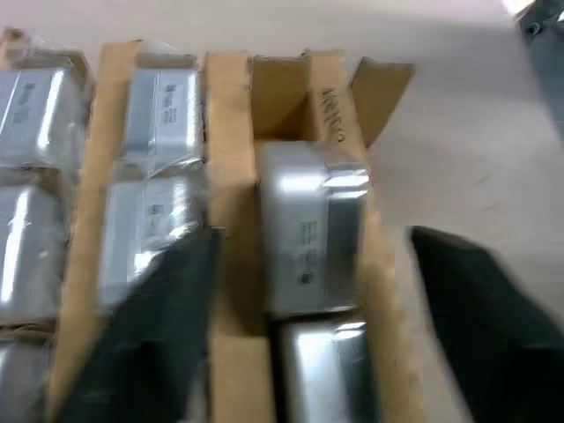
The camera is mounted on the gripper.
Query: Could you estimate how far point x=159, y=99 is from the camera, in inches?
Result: It's 4.8 in away.
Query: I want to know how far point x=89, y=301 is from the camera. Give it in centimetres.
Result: Looks like 10.0 cm.
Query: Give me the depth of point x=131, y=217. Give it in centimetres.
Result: The depth is 10.0 cm.
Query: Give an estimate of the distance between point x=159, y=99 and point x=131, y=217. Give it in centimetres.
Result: Somewhere around 4.6 cm.
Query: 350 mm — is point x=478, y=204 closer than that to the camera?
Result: yes
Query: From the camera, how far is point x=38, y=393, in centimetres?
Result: That's 9.2 cm.
